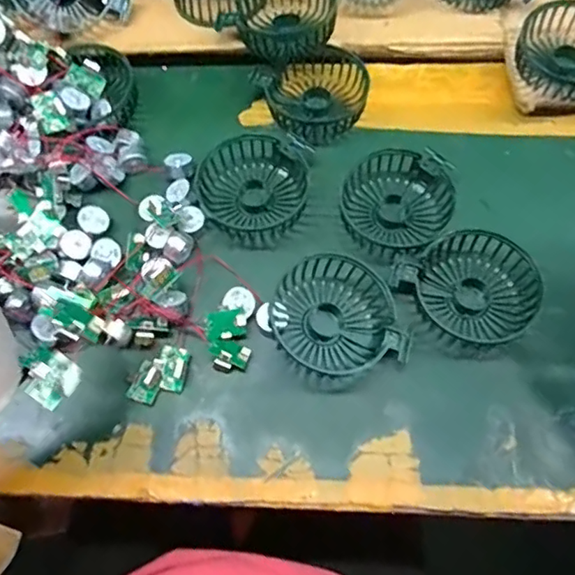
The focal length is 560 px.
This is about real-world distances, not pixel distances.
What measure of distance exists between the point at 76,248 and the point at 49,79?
15.7cm

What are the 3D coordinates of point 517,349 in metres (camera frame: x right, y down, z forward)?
(0.168, 0.046, 0.407)

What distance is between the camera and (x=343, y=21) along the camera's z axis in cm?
51.3

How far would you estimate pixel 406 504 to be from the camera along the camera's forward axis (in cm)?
36.3

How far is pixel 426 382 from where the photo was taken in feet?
1.299

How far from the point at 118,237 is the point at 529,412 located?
1.074ft

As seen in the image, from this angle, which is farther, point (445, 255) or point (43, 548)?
point (43, 548)

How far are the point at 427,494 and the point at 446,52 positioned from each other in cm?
38.6

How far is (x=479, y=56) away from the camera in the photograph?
51.4 cm

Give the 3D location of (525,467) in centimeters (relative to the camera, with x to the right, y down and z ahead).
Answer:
(15.8, 12.0, 37.0)

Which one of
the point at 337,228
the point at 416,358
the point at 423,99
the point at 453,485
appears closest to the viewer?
the point at 453,485

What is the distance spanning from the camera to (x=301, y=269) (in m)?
0.416

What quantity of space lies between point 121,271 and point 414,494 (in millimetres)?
264

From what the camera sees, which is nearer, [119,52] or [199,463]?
[199,463]

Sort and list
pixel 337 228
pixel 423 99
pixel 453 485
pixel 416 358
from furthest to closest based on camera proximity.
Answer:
pixel 423 99, pixel 337 228, pixel 416 358, pixel 453 485

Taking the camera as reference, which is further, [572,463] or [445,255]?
[445,255]

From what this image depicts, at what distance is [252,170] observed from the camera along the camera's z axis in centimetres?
47.3

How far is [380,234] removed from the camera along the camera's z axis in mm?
448

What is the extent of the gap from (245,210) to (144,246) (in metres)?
0.087

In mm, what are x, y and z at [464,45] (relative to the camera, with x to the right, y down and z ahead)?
(164, -223, 515)

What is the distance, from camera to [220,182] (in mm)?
466

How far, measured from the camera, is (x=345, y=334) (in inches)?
15.94

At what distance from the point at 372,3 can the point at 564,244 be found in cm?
28.0
